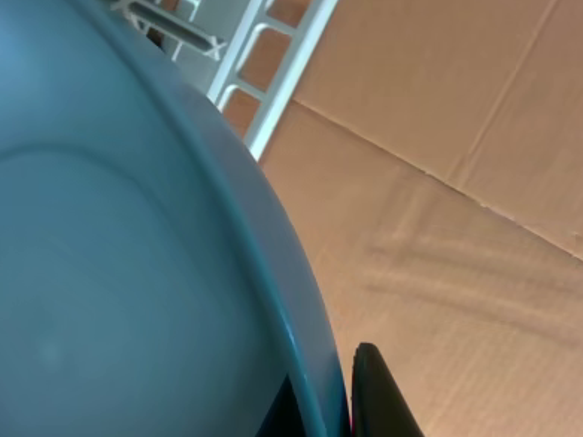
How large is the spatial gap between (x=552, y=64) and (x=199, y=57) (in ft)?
0.790

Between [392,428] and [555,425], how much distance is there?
0.330 m

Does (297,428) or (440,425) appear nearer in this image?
(297,428)

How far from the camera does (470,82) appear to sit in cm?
35.8

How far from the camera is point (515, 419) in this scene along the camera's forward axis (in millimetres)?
336

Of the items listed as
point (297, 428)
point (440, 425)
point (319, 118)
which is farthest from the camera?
point (319, 118)

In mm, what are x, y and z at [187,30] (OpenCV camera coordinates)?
(-51, -92, 237)

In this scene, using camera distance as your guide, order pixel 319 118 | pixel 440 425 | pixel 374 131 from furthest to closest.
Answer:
pixel 319 118 → pixel 374 131 → pixel 440 425

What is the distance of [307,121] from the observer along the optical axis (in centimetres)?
44.5

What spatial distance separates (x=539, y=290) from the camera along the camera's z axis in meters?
0.328

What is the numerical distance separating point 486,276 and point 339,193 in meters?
0.143

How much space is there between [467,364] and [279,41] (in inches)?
10.43

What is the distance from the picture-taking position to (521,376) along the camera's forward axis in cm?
33.4

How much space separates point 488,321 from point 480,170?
111 millimetres

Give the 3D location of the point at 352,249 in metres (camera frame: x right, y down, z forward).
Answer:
(0.053, 0.027, 0.416)

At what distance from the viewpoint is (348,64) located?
16.54 inches

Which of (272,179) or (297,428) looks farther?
(272,179)

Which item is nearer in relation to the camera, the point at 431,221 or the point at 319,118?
the point at 431,221

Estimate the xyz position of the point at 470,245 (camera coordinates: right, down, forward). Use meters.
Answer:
(0.135, 0.020, 0.357)

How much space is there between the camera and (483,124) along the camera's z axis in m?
0.352

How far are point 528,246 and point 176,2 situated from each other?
283mm

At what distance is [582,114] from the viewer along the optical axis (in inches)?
12.31

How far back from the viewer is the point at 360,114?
0.414 meters
